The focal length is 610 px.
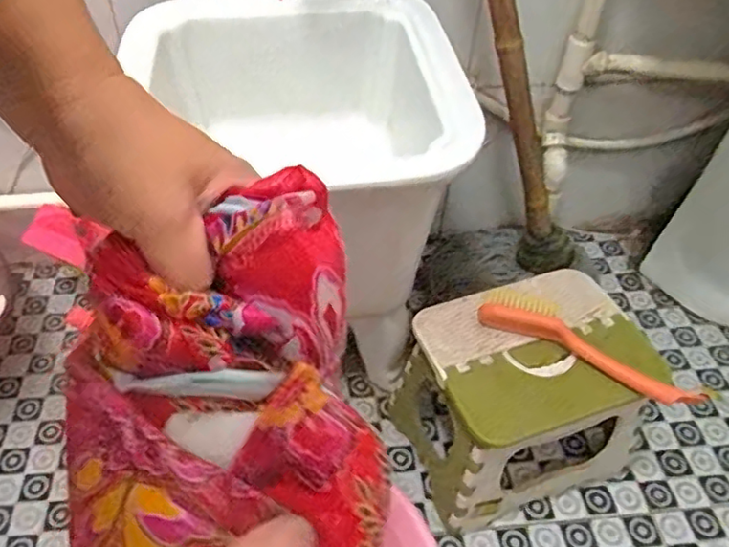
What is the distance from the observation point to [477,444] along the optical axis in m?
0.63

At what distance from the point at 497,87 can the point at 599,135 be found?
0.773 ft

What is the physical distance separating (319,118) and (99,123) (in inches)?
21.96

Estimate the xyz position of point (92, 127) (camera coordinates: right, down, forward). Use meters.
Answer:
(-0.101, -0.054, 0.220)

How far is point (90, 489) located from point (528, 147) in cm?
68.8

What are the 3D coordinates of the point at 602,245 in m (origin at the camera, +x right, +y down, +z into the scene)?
(0.404, -0.049, 1.076)

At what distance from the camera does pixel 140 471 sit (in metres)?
0.20

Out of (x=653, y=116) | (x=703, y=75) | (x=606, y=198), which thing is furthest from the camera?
(x=606, y=198)

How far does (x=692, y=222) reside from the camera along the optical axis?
1067 millimetres

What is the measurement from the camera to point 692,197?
104.6cm

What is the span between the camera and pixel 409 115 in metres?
0.73

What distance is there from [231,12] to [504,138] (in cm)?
41.7

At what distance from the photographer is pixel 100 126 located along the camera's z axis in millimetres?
221

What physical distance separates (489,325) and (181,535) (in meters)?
0.53

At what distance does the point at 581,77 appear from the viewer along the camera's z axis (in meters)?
0.82

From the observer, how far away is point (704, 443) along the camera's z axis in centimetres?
83.4

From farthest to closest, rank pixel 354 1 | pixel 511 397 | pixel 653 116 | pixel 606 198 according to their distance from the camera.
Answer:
pixel 606 198, pixel 653 116, pixel 354 1, pixel 511 397

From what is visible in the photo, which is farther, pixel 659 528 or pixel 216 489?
pixel 659 528

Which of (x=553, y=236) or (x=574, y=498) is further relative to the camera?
(x=553, y=236)

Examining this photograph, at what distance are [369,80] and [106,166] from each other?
56.1 cm

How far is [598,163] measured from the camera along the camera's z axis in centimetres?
98.9

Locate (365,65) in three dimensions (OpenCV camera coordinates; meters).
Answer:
(0.001, -0.249, 0.732)

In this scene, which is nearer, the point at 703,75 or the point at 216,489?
the point at 216,489
